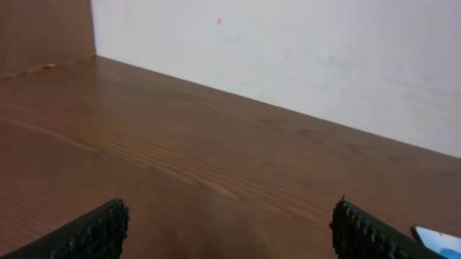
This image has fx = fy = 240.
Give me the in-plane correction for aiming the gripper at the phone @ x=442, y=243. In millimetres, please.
Right by 285 millimeters, down by 204 millimeters.
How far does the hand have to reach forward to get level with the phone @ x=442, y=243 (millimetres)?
144 millimeters.
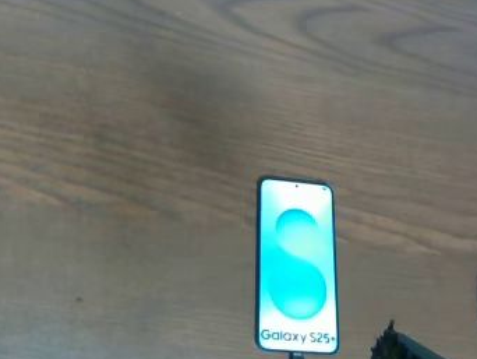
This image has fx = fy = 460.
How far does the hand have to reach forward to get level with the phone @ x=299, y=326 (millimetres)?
237 millimeters.
